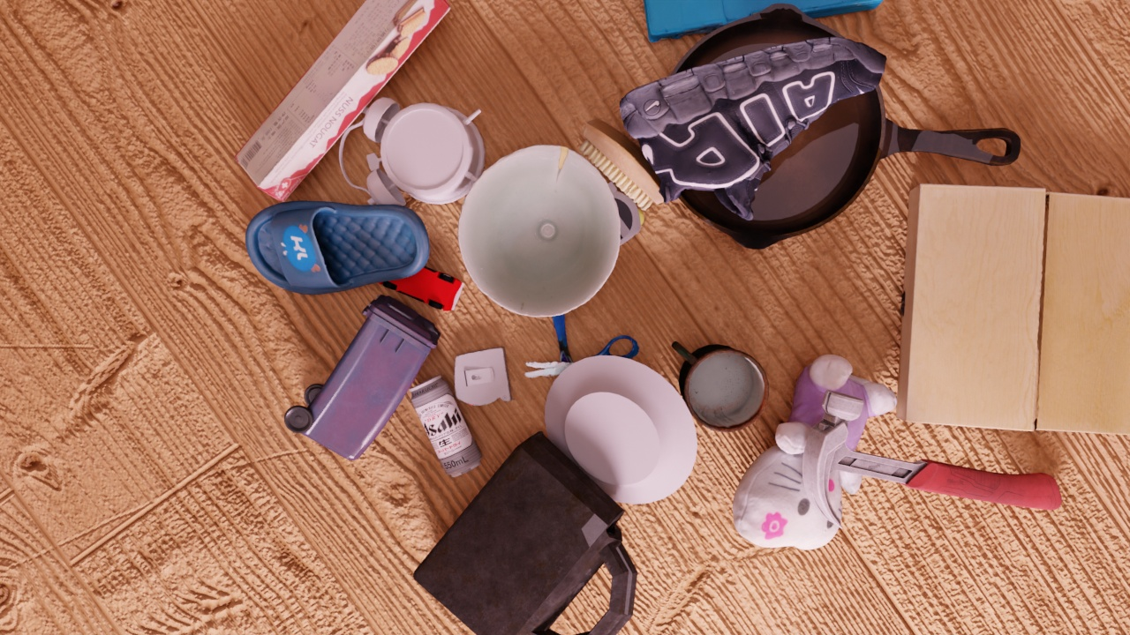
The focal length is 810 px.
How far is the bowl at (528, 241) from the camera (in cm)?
85.5
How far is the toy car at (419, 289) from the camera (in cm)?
88.7
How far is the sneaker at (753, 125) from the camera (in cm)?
78.2
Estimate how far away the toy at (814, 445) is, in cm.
84.5
